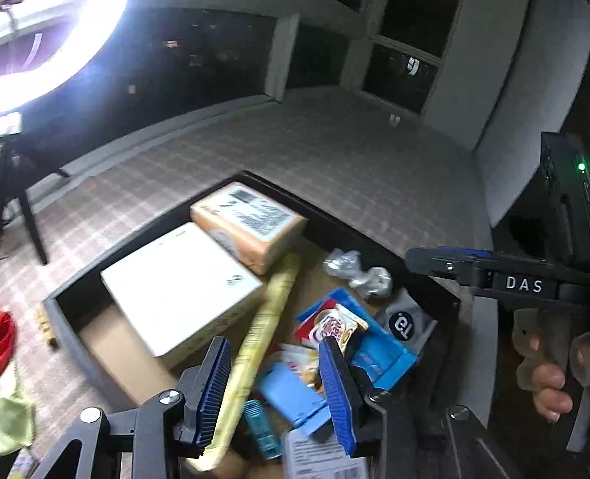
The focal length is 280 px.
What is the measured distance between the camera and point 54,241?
284 mm

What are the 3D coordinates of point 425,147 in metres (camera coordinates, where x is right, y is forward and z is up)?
(0.490, 0.911, 0.355)

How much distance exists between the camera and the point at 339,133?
2.457 ft

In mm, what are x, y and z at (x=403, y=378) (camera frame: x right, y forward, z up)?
(122, 256, -147)

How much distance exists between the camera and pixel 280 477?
165 mm

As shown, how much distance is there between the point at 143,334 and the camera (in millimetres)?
197

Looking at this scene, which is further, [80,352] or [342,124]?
[342,124]

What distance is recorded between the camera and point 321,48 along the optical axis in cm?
97.9

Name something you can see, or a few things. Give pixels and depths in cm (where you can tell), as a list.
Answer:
- yellow stick pack [267, 322]: 25.8 cm
- container [71, 326]

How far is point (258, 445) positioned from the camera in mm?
182

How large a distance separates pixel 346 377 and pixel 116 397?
0.178 m

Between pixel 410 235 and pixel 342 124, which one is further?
pixel 342 124

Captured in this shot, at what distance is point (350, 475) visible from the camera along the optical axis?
15.6 cm

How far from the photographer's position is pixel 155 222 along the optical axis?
287mm

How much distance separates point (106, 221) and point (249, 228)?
0.739 ft

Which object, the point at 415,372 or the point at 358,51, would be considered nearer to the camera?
the point at 415,372

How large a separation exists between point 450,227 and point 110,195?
0.646 m

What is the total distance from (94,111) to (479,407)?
79.1cm
